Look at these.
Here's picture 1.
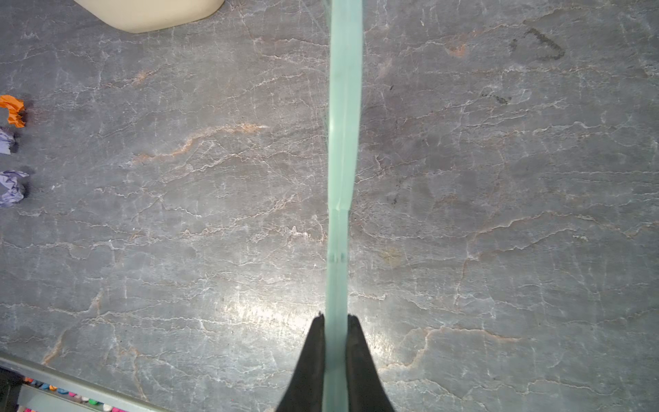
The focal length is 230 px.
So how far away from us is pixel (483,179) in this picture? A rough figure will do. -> The camera is 23 cm from pixel (483,179).
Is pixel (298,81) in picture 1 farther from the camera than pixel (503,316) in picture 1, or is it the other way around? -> I'd go with pixel (298,81) in picture 1.
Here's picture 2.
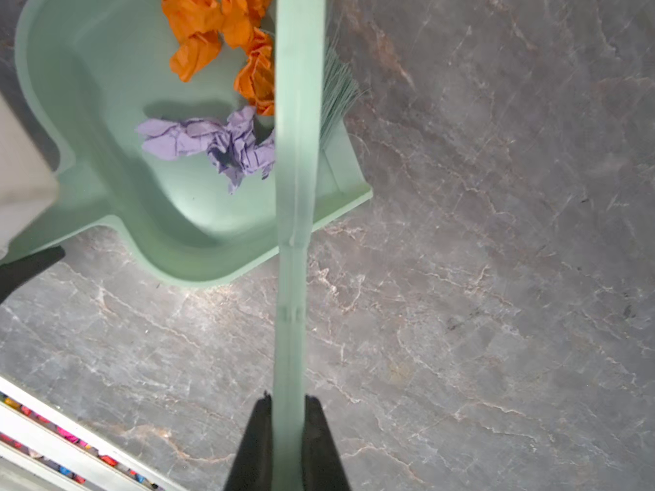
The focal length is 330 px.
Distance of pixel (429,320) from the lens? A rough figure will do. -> It's about 25 cm away.
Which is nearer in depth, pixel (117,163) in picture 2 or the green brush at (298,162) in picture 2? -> The closer one is the green brush at (298,162) in picture 2.
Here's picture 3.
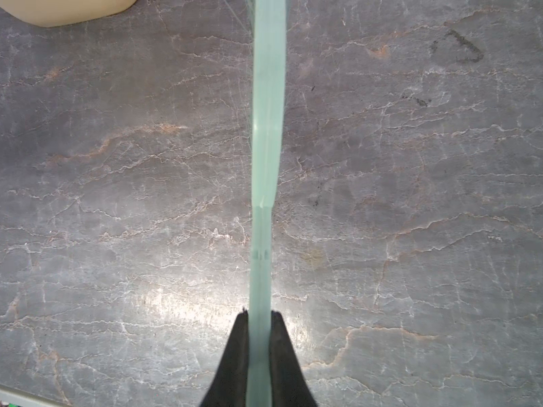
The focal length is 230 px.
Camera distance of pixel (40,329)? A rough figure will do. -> About 24 cm.
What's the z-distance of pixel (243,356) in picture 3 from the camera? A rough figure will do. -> It's 7 cm away.
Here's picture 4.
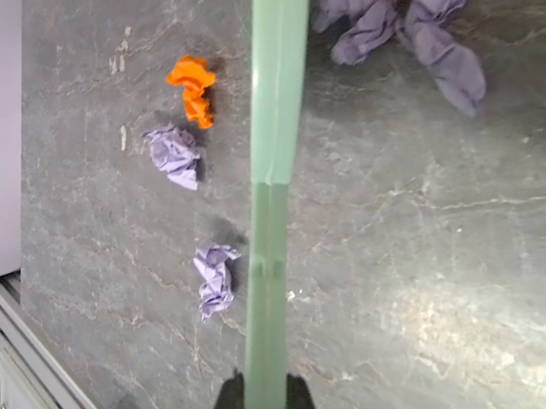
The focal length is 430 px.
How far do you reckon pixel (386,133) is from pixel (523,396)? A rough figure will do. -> I'd say 11 cm.
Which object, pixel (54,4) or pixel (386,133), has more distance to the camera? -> Pixel (54,4) is more distant.
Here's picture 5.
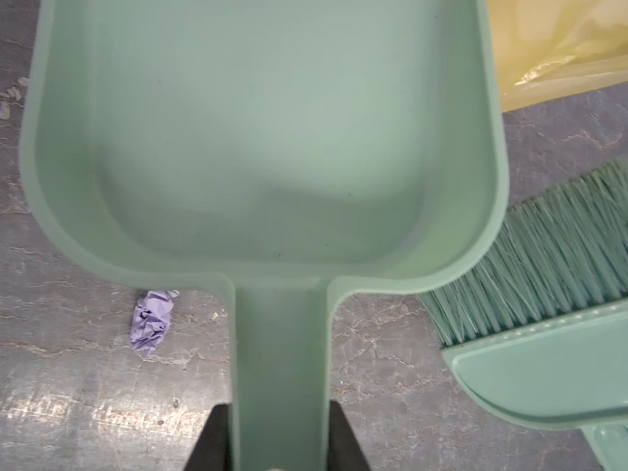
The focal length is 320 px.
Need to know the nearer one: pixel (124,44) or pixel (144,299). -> It looks like pixel (124,44) is nearer.
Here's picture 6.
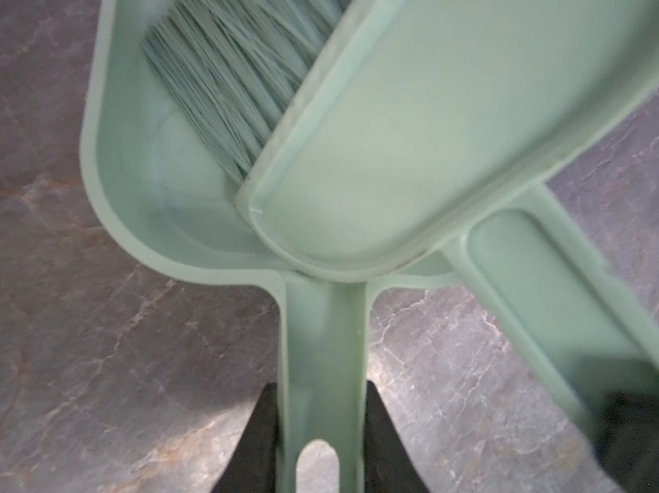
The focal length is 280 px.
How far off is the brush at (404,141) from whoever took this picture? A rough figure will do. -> About 6 cm from the camera.
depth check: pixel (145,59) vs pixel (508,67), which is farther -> Pixel (145,59), by depth.
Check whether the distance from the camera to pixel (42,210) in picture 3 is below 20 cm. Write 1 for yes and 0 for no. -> 0
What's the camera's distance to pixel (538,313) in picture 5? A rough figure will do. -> Maybe 20 cm.
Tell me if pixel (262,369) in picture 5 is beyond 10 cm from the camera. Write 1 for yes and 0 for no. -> 0
